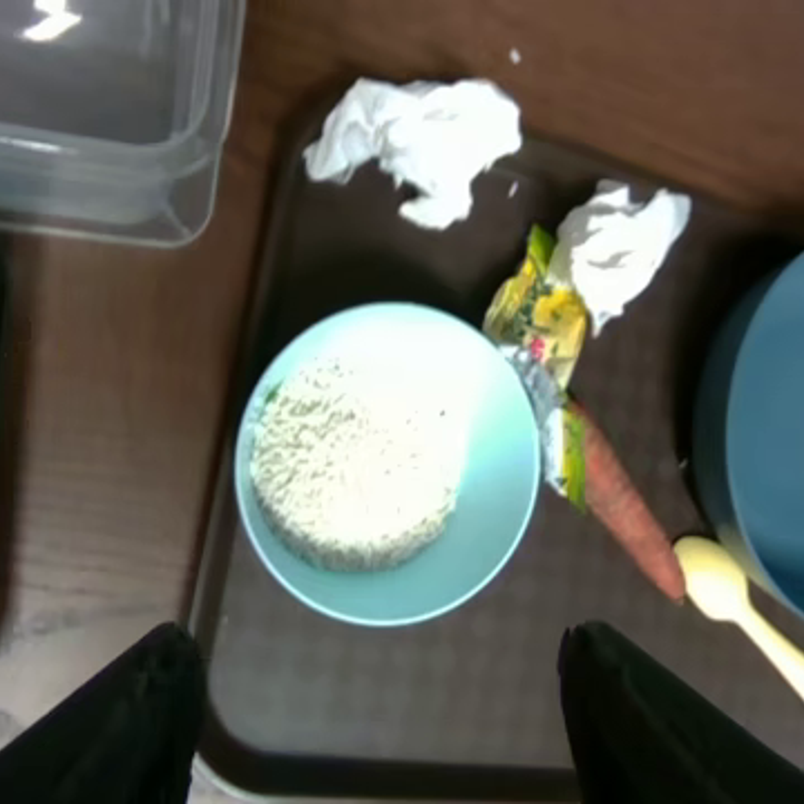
Question: If the carrot had to be moved to sit on the centre marker, should it go right or left?
Options: left | right
Answer: left

Question: If a right-to-left scan line sweeps across the photo, does it pass the gripper before or after the carrot?
Options: after | before
Answer: after

